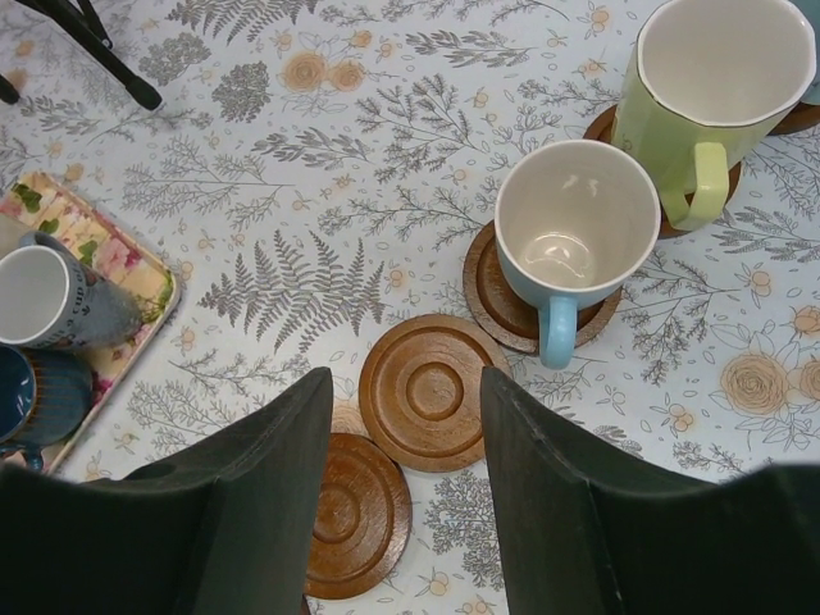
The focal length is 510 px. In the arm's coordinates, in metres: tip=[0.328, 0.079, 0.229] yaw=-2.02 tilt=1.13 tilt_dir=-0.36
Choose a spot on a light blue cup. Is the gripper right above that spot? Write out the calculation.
Light blue cup: at (577, 205)
Spot straight below the gripper: (465, 415)
Offset right in the image ≈ 0.076 m
Offset up in the image ≈ 0.123 m
Image right, in the arm's axes = (cos(yaw), sin(yaw)) = (cos(-2.02), sin(-2.02)) = (-0.434, -0.901)
Image up, in the arm's axes = (-sin(yaw), cos(yaw)) = (0.901, -0.434)
Move = offset right × image right + offset up × image up = 0.076 × (-0.434, -0.901) + 0.123 × (0.901, -0.434) = (0.078, -0.122) m
Goal = tip + move = (0.328, 0.079) + (0.078, -0.122) = (0.406, -0.043) m
Distance to move = √(0.078² + (-0.122)²) = 0.145 m
Lined up (within 0.02 m)? 0.145 ≥ 0.02, so no
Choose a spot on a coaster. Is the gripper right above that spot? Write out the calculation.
Coaster: at (419, 383)
Spot straight below the gripper: (465, 415)
Offset right in the image ≈ -0.033 m
Offset up in the image ≈ 0.022 m
Image right, in the arm's axes = (cos(yaw), sin(yaw)) = (cos(-2.02), sin(-2.02)) = (-0.434, -0.901)
Image up, in the arm's axes = (-sin(yaw), cos(yaw)) = (0.901, -0.434)
Move = offset right × image right + offset up × image up = -0.033 × (-0.434, -0.901) + 0.022 × (0.901, -0.434) = (0.034, 0.020) m
Goal = tip + move = (0.328, 0.079) + (0.034, 0.020) = (0.362, 0.099) m
Distance to move = √(0.034² + 0.020²) = 0.039 m
Lined up (within 0.02 m)? 0.039 ≥ 0.02, so no
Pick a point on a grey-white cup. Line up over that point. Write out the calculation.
Grey-white cup: at (69, 301)
Spot straight below the gripper: (465, 415)
Offset right in the image ≈ -0.251 m
Offset up in the image ≈ 0.070 m
Image right, in the arm's axes = (cos(yaw), sin(yaw)) = (cos(-2.02), sin(-2.02)) = (-0.434, -0.901)
Image up, in the arm's axes = (-sin(yaw), cos(yaw)) = (0.901, -0.434)
Move = offset right × image right + offset up × image up = -0.251 × (-0.434, -0.901) + 0.070 × (0.901, -0.434) = (0.172, 0.196) m
Goal = tip + move = (0.328, 0.079) + (0.172, 0.196) = (0.500, 0.275) m
Distance to move = √(0.172² + 0.196²) = 0.261 m
Lined up before moving (within 0.02 m)? 0.261 ≥ 0.02, so no
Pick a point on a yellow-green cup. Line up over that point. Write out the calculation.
Yellow-green cup: at (719, 71)
Spot straight below the gripper: (465, 415)
Offset right in the image ≈ 0.153 m
Offset up in the image ≈ 0.182 m
Image right, in the arm's axes = (cos(yaw), sin(yaw)) = (cos(-2.02), sin(-2.02)) = (-0.434, -0.901)
Image up, in the arm's axes = (-sin(yaw), cos(yaw)) = (0.901, -0.434)
Move = offset right × image right + offset up × image up = 0.153 × (-0.434, -0.901) + 0.182 × (0.901, -0.434) = (0.098, -0.217) m
Goal = tip + move = (0.328, 0.079) + (0.098, -0.217) = (0.426, -0.138) m
Distance to move = √(0.098² + (-0.217)²) = 0.238 m
Lined up before moving (within 0.02 m)? 0.238 ≥ 0.02, so no
